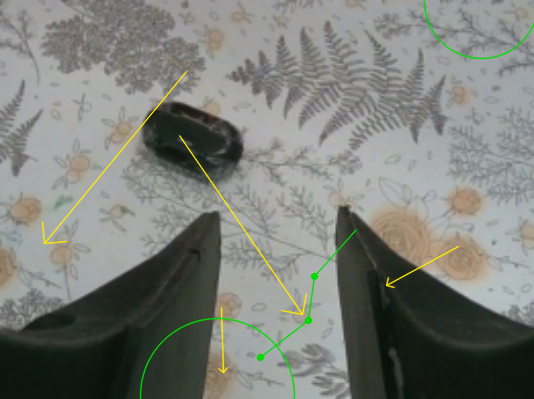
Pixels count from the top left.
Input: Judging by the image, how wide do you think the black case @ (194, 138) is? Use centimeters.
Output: Around 3.9 centimetres
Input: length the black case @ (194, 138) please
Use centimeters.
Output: Around 6.4 centimetres
